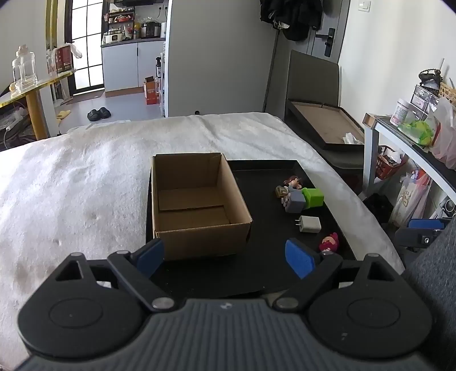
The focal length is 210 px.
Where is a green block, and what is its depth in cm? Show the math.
Location: (313, 197)
Opposite edges: (311, 188), (315, 207)
Apparent span = sqrt((315 - 311)^2 + (207 - 188)^2) = 19 px
Actual span: about 4.5 cm
Depth = focal length * actual span / apparent span = 210 * 4.5 / 19 = 49.7 cm
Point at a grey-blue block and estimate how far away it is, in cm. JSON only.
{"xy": [295, 202], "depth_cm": 45.6}
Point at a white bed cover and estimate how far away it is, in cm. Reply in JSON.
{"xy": [85, 177], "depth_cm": 50.8}
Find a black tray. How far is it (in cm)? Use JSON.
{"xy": [265, 228], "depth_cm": 43.8}
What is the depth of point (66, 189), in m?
0.46
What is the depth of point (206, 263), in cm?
36.1
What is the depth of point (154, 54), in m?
2.22
